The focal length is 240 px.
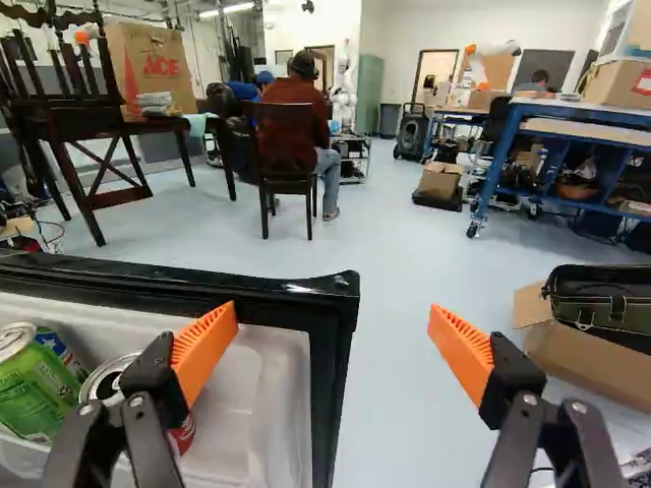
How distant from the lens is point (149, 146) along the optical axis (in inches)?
114.95

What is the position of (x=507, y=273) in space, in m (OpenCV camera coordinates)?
(1.133, 0.127, 1.599)

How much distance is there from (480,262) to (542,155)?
2.131 meters

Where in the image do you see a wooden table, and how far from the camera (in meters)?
(122, 130), 1.566 meters

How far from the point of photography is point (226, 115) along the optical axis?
9.087ft

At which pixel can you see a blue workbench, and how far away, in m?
[571,117], 1.500 m

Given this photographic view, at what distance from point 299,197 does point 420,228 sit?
1329 millimetres

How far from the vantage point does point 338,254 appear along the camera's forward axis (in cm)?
172.9

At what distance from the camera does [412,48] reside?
5248mm

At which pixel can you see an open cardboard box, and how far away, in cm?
[581,355], 88.1 cm

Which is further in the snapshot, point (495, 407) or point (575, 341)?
point (575, 341)

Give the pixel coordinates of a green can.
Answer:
[32, 384]

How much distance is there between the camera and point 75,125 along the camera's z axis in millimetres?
1375

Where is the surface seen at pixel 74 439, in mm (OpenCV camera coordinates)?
(-95, 67, 83)

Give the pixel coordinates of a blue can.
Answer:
(59,347)

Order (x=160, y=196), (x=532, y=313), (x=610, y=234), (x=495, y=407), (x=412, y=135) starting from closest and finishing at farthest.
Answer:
(x=495, y=407) < (x=532, y=313) < (x=610, y=234) < (x=160, y=196) < (x=412, y=135)

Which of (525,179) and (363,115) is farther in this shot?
(363,115)

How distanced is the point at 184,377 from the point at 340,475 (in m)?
0.831

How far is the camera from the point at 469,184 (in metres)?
2.891

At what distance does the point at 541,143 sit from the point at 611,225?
1.479 m

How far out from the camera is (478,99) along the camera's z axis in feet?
12.351

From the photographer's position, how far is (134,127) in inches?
64.67
